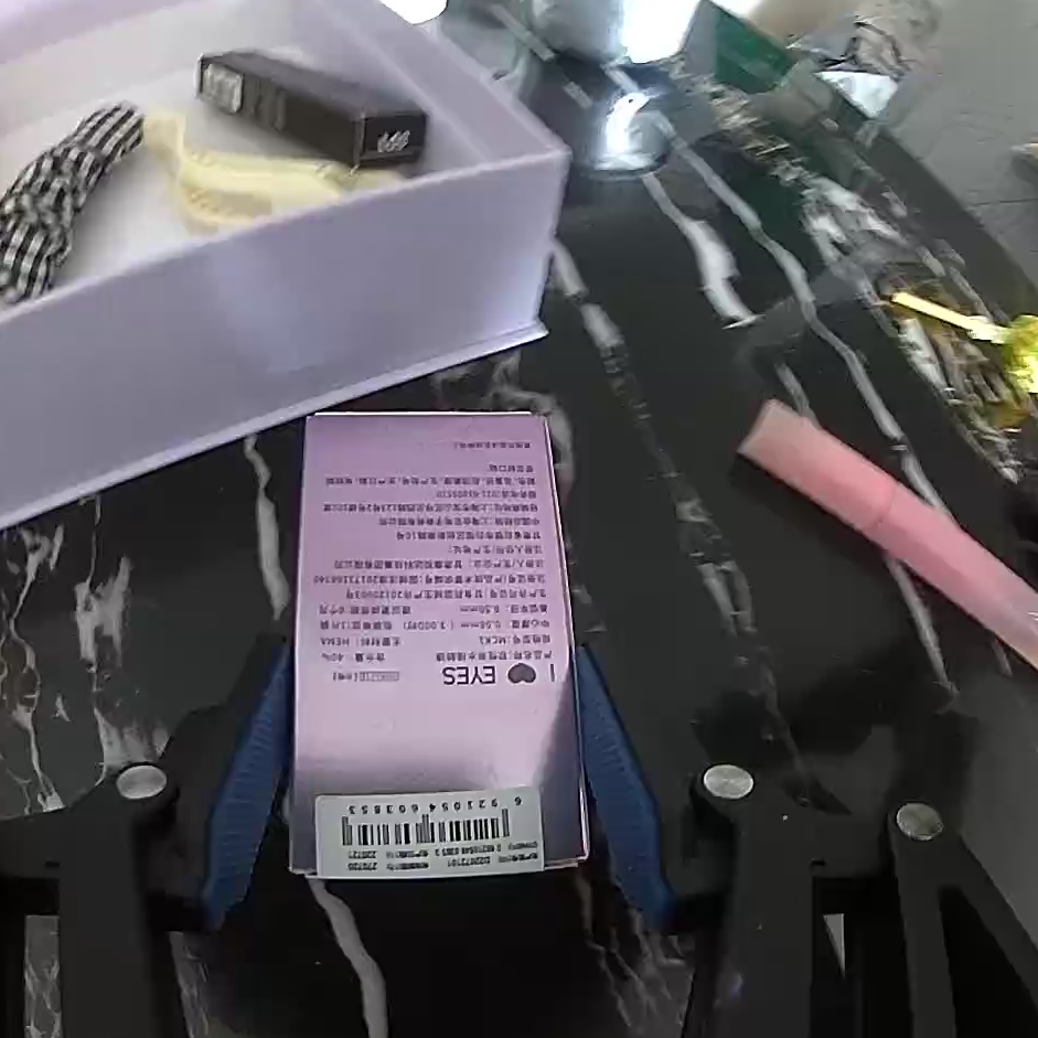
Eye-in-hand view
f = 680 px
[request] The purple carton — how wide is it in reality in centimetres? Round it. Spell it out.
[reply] five centimetres
